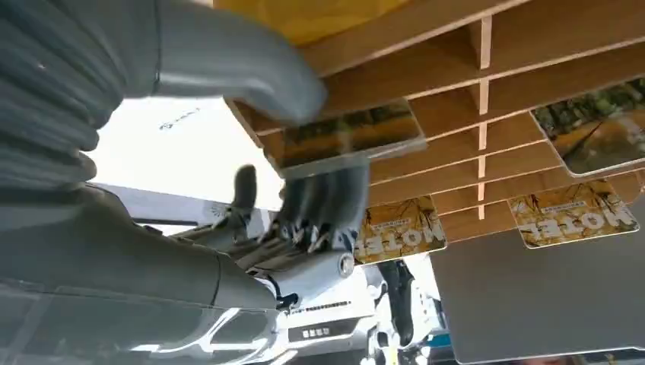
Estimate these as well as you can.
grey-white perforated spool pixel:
not in this picture
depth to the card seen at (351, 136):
13.6 centimeters
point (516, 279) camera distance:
29.1 centimeters
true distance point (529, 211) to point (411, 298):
191.5 centimeters
